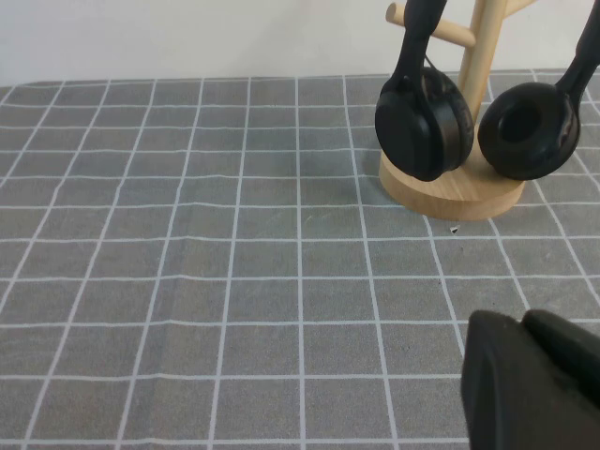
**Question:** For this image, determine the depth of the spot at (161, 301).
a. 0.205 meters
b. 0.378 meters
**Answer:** b

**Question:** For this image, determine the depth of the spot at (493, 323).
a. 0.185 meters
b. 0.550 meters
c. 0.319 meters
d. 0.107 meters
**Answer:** d

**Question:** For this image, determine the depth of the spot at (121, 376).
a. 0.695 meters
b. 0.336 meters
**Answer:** b

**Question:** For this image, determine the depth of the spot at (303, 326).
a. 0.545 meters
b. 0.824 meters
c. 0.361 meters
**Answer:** c

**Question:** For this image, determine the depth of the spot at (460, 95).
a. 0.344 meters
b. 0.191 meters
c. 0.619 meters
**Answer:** a

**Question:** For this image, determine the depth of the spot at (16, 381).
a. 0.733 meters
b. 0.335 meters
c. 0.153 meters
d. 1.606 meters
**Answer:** b

